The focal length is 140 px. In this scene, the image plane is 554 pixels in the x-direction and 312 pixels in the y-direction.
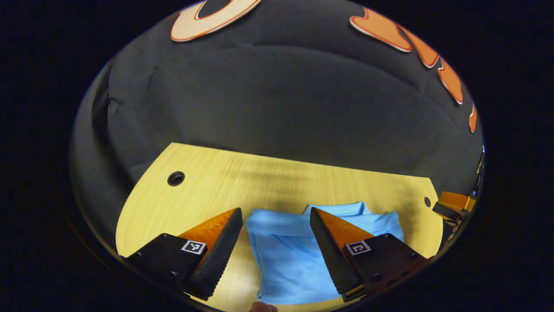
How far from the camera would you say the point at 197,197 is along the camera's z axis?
28.8cm

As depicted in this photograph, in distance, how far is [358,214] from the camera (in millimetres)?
270

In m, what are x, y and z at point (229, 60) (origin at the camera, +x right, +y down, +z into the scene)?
(-0.091, -0.214, 0.190)

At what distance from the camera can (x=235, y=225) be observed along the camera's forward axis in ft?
0.37

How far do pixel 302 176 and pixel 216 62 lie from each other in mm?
379

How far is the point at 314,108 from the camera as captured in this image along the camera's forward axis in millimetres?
263

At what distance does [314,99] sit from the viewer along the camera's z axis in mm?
246

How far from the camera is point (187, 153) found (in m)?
0.41

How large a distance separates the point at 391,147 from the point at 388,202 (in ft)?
0.61

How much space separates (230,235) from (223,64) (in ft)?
1.01

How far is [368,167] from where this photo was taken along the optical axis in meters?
0.38

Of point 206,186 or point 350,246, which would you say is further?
point 206,186

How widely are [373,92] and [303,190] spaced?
1.002ft

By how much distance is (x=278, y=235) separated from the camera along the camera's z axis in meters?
0.23

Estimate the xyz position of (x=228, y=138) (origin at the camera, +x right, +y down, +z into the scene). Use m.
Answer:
(-0.136, -0.064, 0.371)

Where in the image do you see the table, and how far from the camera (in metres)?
(207,182), 0.329 metres

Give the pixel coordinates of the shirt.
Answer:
(285, 255)

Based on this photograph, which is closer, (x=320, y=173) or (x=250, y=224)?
(x=250, y=224)

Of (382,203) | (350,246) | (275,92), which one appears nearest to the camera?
(350,246)
